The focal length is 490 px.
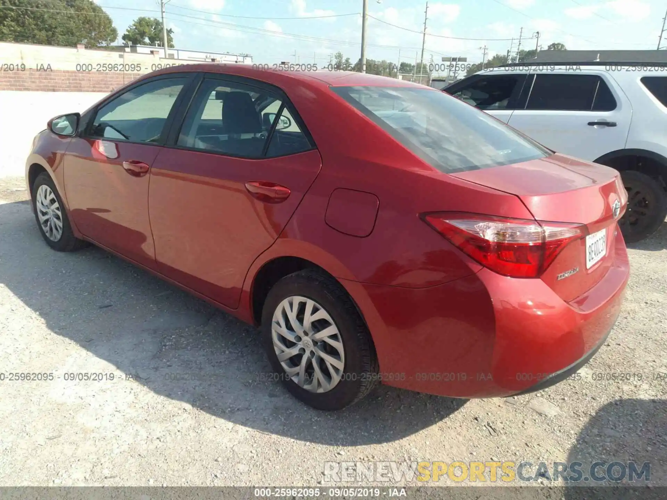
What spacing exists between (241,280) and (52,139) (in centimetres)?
265

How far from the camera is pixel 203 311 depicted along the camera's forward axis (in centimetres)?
355

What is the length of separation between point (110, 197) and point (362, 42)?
26.2m

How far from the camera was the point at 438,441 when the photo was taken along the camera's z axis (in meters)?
2.39

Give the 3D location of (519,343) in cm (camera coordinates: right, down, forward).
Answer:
(72, 36, 188)

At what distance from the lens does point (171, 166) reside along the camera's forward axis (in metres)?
2.94

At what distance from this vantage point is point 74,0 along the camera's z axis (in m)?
70.7

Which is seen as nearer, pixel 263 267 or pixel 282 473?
pixel 282 473

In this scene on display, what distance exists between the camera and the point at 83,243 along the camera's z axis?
4.42 metres

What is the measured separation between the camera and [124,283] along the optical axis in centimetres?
393

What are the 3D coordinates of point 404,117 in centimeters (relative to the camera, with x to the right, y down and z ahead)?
(36, -68, 248)

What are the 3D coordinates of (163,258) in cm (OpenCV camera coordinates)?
(-111, 5, 318)

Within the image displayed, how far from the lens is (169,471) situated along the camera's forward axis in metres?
2.15

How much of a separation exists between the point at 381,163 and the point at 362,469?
138 centimetres

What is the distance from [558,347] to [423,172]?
885mm

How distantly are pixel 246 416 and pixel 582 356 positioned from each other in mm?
1620

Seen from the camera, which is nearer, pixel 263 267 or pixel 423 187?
pixel 423 187

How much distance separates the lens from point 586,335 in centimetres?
206

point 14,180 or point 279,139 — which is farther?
point 14,180

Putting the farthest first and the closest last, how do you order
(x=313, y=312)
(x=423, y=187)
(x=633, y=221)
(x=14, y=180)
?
1. (x=14, y=180)
2. (x=633, y=221)
3. (x=313, y=312)
4. (x=423, y=187)

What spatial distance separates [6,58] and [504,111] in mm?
20852

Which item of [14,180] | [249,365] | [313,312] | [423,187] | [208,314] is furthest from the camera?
[14,180]

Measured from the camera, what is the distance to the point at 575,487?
84.1 inches
